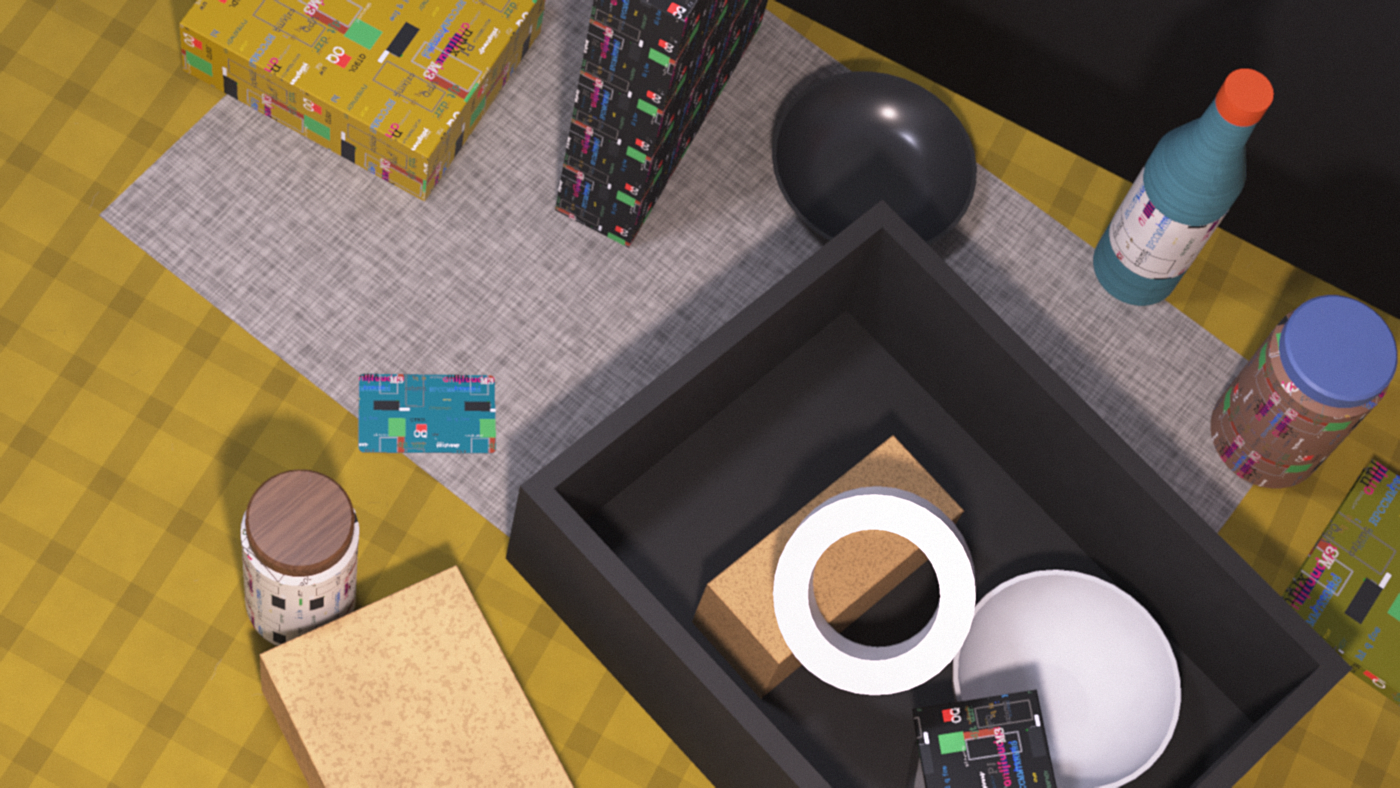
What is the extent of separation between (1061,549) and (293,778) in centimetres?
50.4

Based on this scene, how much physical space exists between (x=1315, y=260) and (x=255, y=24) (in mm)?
992

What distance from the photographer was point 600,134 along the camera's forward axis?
1.582 metres

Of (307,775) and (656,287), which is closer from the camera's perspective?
(307,775)

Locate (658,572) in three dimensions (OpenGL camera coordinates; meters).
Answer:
(-0.026, -0.111, -1.593)

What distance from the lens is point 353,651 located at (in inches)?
58.16

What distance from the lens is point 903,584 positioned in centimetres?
161.2

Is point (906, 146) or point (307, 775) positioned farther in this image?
point (906, 146)

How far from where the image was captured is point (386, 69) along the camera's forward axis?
1.648 meters

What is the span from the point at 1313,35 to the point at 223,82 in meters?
0.837

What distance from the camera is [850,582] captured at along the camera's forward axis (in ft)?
5.026

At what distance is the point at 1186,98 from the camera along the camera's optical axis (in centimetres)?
210.1

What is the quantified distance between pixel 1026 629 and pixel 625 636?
0.266 meters

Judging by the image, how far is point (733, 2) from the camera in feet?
5.200

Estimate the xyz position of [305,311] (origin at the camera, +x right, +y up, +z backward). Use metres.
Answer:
(-0.252, 0.053, -1.635)

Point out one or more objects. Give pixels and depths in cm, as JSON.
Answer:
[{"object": "bowl", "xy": [1076, 672], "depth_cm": 159.9}]

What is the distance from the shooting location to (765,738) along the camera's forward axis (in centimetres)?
143.5

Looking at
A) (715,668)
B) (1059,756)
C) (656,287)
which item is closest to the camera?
(715,668)
